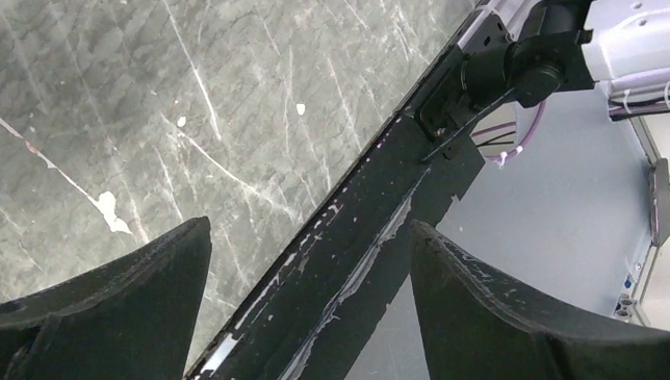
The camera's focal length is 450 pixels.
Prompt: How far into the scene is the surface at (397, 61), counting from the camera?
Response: 18.3 in

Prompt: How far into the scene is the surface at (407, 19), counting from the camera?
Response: 18.7 in

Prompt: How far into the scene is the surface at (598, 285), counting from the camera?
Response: 27.0 in

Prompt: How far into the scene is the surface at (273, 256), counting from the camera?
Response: 14.9 in

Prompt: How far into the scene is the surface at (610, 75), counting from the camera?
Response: 15.4 in

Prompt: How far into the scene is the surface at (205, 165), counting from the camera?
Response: 13.7 in

